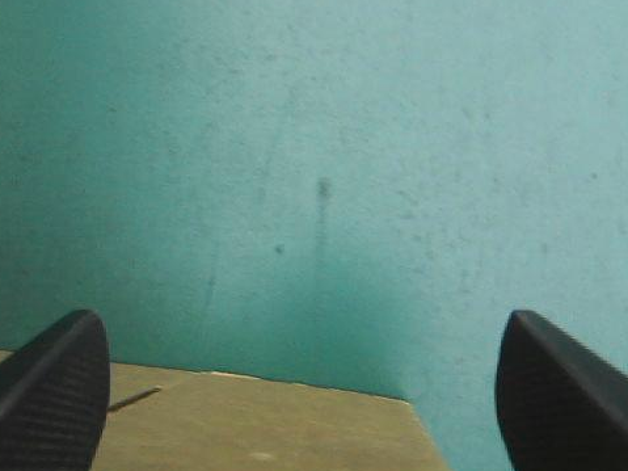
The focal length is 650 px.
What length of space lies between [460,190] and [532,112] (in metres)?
0.06

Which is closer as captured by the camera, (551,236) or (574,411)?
(574,411)

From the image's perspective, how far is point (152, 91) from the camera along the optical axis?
33.7 centimetres

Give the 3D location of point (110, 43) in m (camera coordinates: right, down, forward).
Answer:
(-0.109, -0.103, 0.339)

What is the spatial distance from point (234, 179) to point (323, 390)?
11.3 cm

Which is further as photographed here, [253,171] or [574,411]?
[253,171]

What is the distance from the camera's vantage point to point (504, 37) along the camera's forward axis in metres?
0.34

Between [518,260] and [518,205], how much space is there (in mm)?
27

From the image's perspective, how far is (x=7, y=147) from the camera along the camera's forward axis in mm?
336

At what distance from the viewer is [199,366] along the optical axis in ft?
1.07

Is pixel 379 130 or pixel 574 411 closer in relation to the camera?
pixel 574 411

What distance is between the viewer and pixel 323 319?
325 mm

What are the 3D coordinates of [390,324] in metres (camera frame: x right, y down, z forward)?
(0.037, 0.043, 0.324)

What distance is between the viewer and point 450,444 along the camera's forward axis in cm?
31.8

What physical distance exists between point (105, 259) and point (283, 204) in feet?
0.31

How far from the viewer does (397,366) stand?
322 millimetres

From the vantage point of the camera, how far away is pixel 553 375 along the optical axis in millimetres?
102

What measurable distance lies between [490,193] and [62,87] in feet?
0.76

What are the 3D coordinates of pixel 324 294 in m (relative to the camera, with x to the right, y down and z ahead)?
(0.005, 0.029, 0.326)

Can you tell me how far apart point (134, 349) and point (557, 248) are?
0.704 ft

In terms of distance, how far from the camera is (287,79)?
13.24 inches
